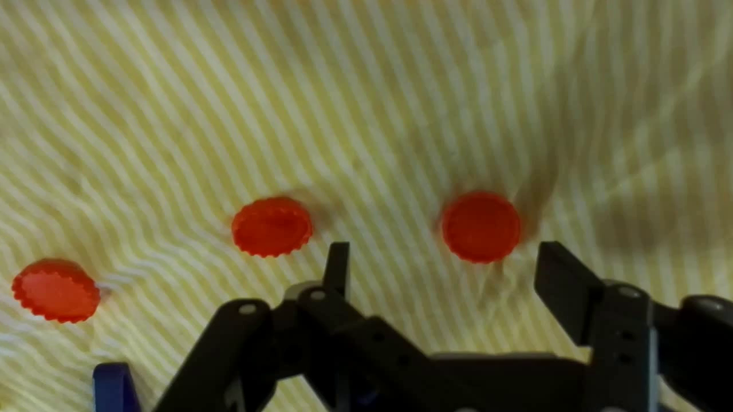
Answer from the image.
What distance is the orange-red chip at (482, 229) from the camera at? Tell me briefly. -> The range from the camera to the orange-red chip at (482, 229) is 0.167 m.
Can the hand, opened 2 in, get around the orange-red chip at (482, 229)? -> yes
